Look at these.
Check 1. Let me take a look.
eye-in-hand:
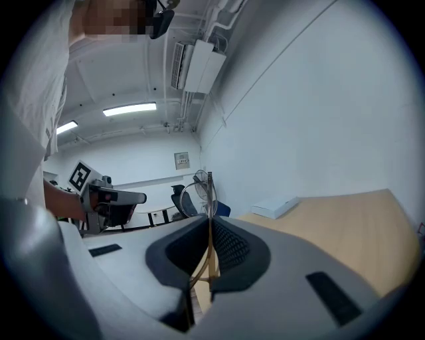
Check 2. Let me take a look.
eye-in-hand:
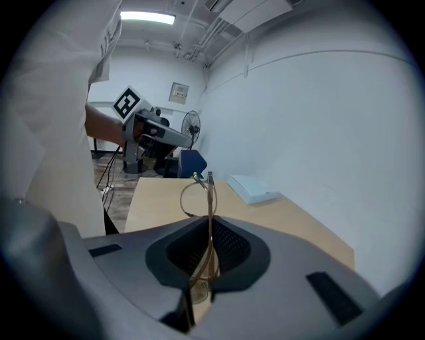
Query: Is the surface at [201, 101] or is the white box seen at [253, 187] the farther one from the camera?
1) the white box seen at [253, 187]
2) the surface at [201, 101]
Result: 2) the surface at [201, 101]
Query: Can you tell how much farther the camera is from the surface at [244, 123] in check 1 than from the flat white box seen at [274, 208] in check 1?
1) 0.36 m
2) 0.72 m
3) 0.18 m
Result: 2) 0.72 m
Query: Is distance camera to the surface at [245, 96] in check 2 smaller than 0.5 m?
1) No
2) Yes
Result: 1) No
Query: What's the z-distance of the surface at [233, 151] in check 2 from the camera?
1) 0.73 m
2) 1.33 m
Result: 2) 1.33 m
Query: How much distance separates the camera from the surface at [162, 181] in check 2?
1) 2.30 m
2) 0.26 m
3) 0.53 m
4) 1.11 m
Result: 3) 0.53 m
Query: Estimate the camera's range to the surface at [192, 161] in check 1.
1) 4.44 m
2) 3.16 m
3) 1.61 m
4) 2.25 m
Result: 2) 3.16 m
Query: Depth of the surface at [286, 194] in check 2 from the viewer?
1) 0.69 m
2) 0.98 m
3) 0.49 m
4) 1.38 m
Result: 1) 0.69 m
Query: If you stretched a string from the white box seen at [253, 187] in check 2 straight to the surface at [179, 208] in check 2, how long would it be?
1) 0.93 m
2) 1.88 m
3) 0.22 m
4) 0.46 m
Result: 4) 0.46 m
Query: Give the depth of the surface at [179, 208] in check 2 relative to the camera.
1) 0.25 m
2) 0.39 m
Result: 2) 0.39 m
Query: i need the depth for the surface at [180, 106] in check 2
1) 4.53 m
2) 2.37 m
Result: 2) 2.37 m
